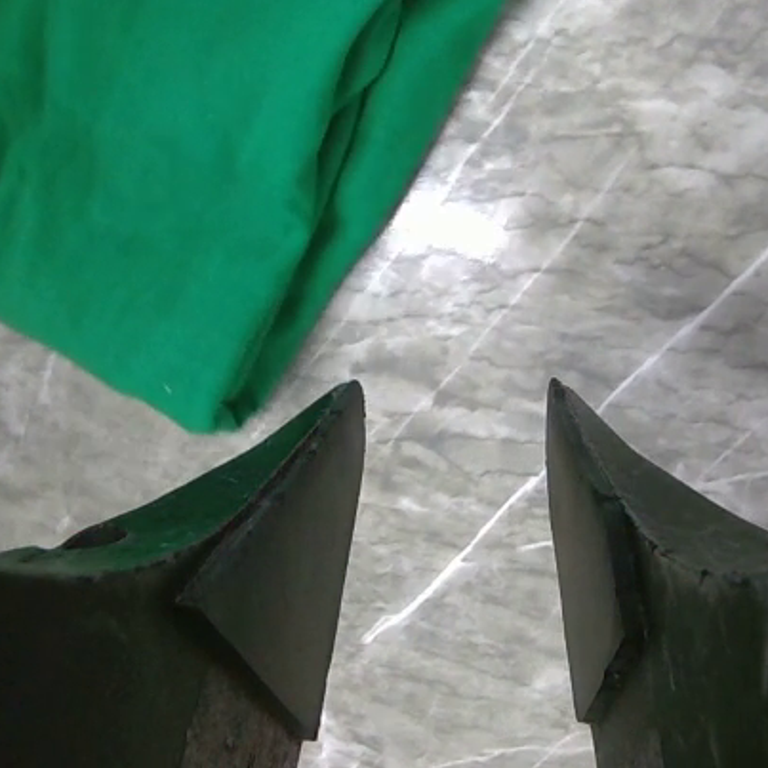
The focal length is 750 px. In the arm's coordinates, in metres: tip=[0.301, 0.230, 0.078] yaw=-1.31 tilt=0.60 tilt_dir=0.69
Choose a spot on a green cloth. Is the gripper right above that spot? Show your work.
Green cloth: pixel (155, 84)
Spot straight below the gripper: (527, 298)
Gap right in the image: about -0.102 m
Gap up in the image: about 0.057 m
Image right, in the arm's axes = (cos(yaw), sin(yaw)) = (cos(-1.31), sin(-1.31)) = (0.258, -0.966)
Image up, in the arm's axes = (-sin(yaw), cos(yaw)) = (0.966, 0.258)
Move = gap right * image right + gap up * image up = -0.102 * (0.258, -0.966) + 0.057 * (0.966, 0.258) = (0.029, 0.113) m
Goal = tip + move = (0.301, 0.230) + (0.029, 0.113) = (0.330, 0.343) m
Length of the move = sqrt(0.029^2 + 0.113^2) = 0.117 m
Lined up (within 0.02 m)? 0.117 >= 0.02, so no
